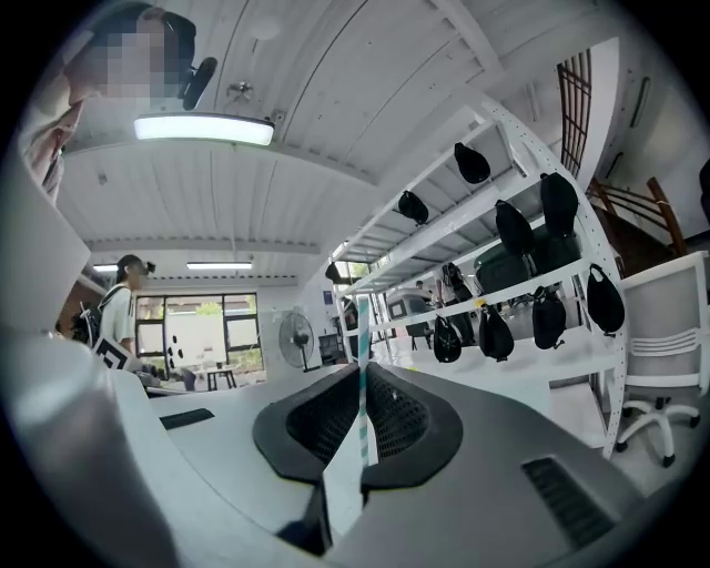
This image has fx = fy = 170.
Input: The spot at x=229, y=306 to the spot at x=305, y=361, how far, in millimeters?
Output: about 3100 millimeters
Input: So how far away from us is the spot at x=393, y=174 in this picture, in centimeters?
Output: about 180.8 centimeters
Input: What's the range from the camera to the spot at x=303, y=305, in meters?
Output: about 4.640 meters
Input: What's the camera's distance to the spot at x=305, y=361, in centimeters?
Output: about 223.9 centimeters
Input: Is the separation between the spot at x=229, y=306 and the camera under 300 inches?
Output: yep
